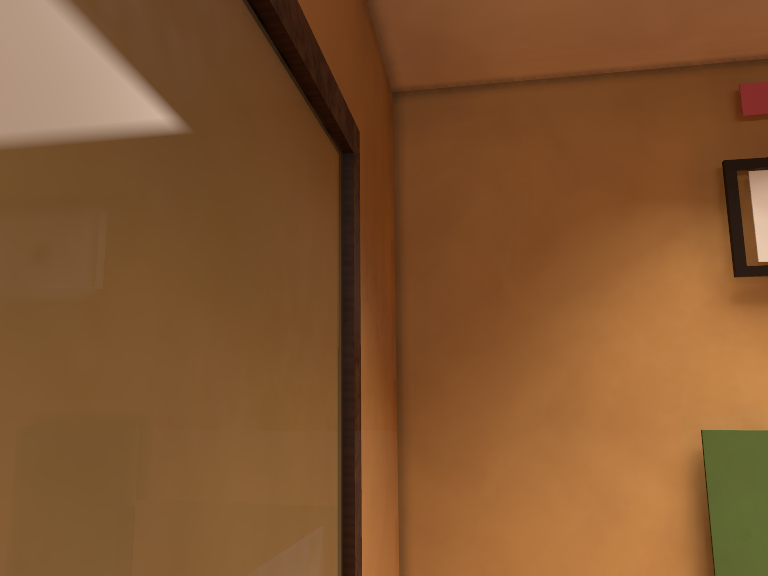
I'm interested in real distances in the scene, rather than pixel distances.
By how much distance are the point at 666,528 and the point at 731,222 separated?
90.7 cm

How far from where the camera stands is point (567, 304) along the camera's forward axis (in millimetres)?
1659

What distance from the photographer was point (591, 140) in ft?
5.633

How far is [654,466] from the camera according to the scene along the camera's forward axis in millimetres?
1558

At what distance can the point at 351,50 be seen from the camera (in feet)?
3.818

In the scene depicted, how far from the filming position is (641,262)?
164.1 cm

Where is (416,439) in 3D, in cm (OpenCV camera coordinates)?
(10.3, 47.9, 167.5)

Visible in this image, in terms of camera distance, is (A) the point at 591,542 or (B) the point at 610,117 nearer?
(A) the point at 591,542

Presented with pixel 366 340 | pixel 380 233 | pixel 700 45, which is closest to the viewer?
pixel 366 340

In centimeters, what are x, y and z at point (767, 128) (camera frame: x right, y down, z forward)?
(118.5, -49.3, 163.7)

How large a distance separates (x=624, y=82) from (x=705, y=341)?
2.822 feet

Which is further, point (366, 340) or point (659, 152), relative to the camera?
point (659, 152)

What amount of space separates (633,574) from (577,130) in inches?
53.47

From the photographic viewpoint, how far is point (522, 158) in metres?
1.744

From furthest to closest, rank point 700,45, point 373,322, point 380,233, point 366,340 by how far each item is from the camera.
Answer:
point 700,45, point 380,233, point 373,322, point 366,340

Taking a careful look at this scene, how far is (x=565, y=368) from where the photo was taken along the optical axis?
64.32 inches

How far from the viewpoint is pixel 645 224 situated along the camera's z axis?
5.430ft

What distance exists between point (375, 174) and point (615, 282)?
82.5cm

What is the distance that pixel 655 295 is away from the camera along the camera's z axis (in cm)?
162.2

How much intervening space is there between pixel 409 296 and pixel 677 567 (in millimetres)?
1102

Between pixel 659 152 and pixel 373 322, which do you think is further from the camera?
pixel 659 152

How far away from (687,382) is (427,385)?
2.536 feet

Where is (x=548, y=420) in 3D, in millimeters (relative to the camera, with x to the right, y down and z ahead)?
(503, 405, 1621)
